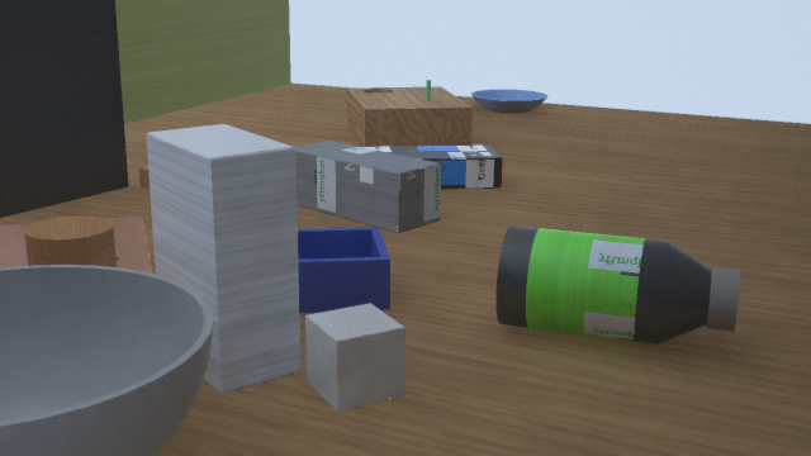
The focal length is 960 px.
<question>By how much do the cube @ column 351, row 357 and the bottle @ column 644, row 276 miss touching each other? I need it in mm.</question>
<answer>Around 70 mm.</answer>
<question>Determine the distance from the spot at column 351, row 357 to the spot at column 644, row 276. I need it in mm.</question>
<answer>Around 149 mm.</answer>
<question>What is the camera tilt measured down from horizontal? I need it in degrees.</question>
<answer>Around 17°.</answer>
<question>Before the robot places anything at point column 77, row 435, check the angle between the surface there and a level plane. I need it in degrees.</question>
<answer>Around 83°.</answer>
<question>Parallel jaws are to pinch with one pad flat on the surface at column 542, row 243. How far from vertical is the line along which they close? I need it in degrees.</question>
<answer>Around 27°.</answer>
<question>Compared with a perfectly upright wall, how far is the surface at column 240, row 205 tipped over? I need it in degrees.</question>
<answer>Around 0°.</answer>
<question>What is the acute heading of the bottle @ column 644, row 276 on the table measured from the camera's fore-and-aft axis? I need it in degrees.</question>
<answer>Around 73°.</answer>
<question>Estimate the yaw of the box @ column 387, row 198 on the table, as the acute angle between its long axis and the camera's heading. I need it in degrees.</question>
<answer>Around 48°.</answer>
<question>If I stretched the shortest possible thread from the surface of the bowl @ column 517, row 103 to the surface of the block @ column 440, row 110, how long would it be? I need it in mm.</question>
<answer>Around 84 mm.</answer>
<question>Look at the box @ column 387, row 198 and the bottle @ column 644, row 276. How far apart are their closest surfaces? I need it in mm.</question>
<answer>Around 146 mm.</answer>
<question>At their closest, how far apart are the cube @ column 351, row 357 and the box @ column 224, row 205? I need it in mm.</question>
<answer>Around 10 mm.</answer>
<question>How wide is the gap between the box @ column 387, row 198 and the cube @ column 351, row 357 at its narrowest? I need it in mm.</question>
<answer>Around 216 mm.</answer>
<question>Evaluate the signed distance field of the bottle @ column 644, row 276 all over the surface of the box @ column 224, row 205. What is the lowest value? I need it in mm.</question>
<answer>Around 102 mm.</answer>
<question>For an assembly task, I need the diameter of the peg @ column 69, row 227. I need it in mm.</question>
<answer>Around 40 mm.</answer>
